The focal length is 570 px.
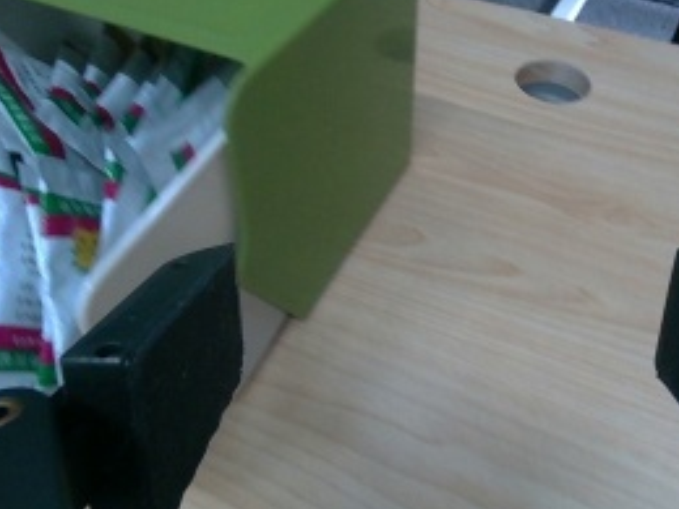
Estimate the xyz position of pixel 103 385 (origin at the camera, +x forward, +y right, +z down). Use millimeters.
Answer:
(67, -27, 15)

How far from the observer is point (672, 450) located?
209 millimetres

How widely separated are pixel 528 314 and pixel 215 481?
149mm

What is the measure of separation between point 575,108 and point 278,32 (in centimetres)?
24.7

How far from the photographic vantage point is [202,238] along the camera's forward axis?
0.534 feet

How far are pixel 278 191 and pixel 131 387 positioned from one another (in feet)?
0.431

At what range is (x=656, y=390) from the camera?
0.224m

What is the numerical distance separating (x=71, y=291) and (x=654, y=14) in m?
1.877

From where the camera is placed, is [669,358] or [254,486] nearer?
[669,358]

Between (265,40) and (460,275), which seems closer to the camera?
(265,40)

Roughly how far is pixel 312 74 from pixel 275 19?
2.0 cm

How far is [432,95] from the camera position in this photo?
1.195 feet

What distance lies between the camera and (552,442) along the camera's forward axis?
215 mm

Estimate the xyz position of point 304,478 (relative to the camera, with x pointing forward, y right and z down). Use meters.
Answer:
(0.214, -0.013, 0.084)

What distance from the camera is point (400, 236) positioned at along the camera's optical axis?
28.7cm

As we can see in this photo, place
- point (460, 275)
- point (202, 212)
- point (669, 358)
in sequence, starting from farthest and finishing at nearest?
point (460, 275), point (202, 212), point (669, 358)

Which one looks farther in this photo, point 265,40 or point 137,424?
point 265,40

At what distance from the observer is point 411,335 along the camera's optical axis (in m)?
0.250

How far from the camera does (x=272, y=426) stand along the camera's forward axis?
0.228 m

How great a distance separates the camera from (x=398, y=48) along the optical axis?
24.5 centimetres

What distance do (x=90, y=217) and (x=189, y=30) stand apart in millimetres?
65

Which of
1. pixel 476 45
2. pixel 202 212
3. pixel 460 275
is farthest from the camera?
pixel 476 45

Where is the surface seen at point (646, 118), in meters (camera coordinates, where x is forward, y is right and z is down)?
(0.336, 0.191, -0.085)
